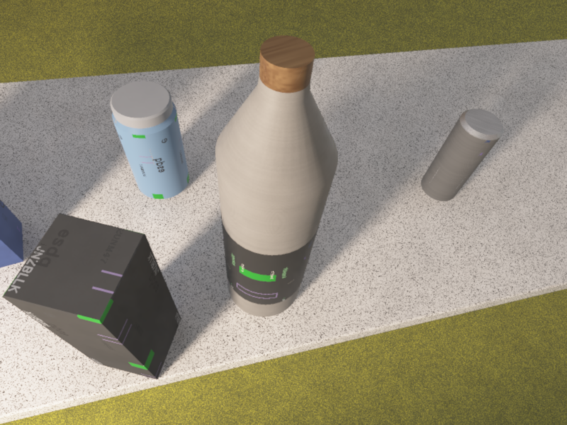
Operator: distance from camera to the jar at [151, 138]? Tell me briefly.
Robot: The distance from the camera to the jar at [151, 138] is 42.1 centimeters.
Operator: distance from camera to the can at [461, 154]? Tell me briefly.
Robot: The distance from the camera to the can at [461, 154] is 47.7 centimeters.
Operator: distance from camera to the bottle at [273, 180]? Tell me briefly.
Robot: The distance from the camera to the bottle at [273, 180] is 24.2 centimeters.
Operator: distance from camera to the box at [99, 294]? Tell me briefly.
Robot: The distance from the camera to the box at [99, 294] is 24.7 centimeters.
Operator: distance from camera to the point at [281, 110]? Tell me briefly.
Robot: The distance from the camera to the point at [281, 110] is 22.1 centimeters.
